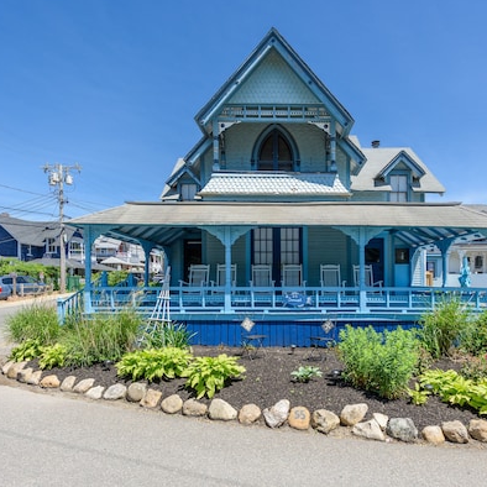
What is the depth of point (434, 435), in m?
4.988
